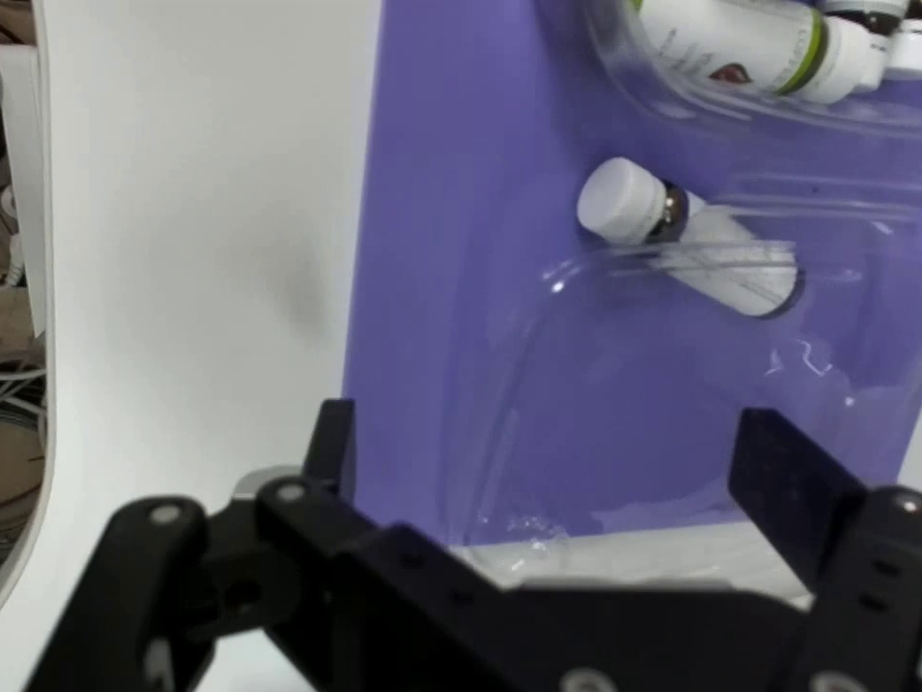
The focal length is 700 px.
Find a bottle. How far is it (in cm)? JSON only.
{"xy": [636, 210], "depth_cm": 19.8}
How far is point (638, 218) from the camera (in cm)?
19.9
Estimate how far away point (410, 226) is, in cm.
19.8
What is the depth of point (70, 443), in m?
0.18
